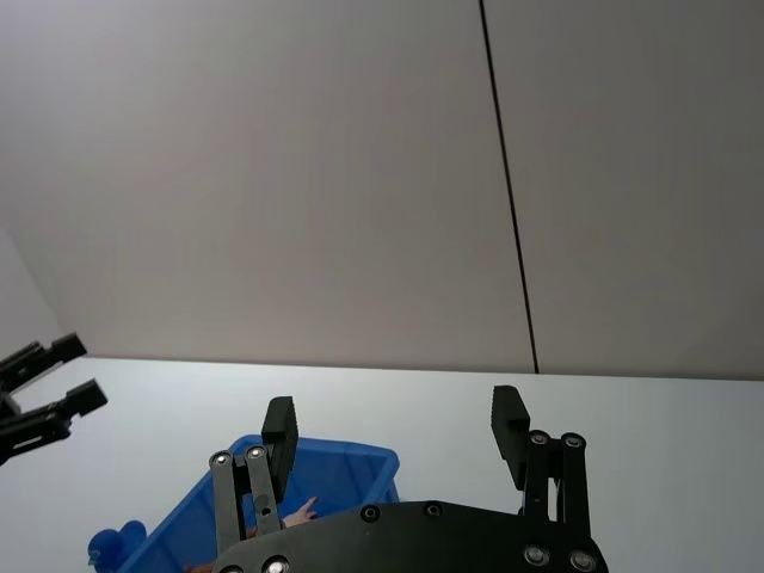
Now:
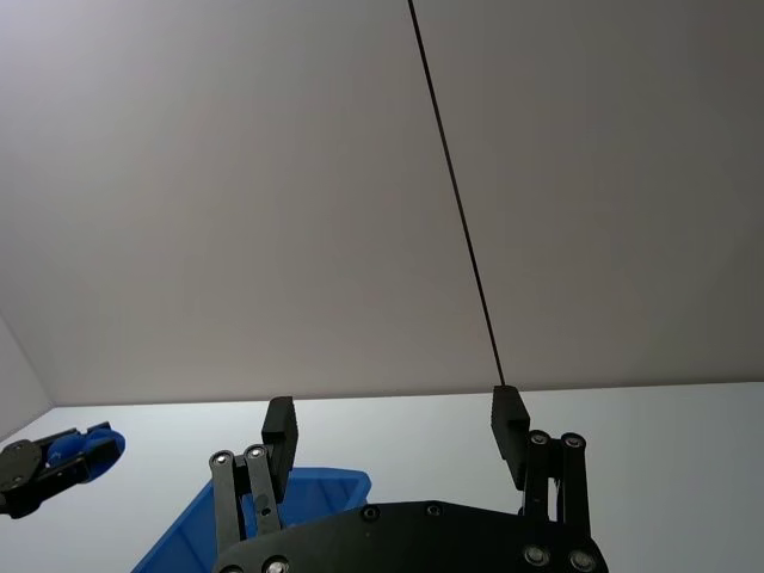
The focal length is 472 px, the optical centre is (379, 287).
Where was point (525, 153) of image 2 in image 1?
[587, 119]
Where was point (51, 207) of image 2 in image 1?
[80, 157]
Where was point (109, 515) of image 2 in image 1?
[132, 469]
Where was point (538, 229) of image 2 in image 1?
[593, 205]
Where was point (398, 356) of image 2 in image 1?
[428, 330]
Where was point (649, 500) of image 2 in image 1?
[698, 503]
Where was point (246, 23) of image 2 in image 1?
out of view
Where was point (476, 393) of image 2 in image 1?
[511, 373]
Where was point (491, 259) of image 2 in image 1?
[537, 234]
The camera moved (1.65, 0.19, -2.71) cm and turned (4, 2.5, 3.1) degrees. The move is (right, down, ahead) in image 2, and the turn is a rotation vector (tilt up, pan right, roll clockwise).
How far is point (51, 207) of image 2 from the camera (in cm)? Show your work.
Same point in image 1: (80, 157)
Lens distortion: small
Without the rotation = (80, 157) rotated by (-4, -2.5, -3.1) degrees = (49, 206)
Disparity in x = 49 − 51 = -2 px, too small to triangulate
Depth ≈ 75.1 cm
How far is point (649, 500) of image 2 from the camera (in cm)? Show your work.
Same point in image 1: (698, 503)
Lens distortion: small
Without the rotation = (698, 503) rotated by (-4, -2.5, -3.1) degrees = (691, 520)
Disparity in x = 691 − 649 = 42 px
Pixels from centre = 691 − 379 = 312 px
Depth = (focal length × move right − pixels from centre × move ahead) ÷ disparity = (472 × 1.65 − 312 × (-2.71)) ÷ 42 = (778.8 − (-845.52)) ÷ 42 = 1624.32 ÷ 42 = 38.7 cm
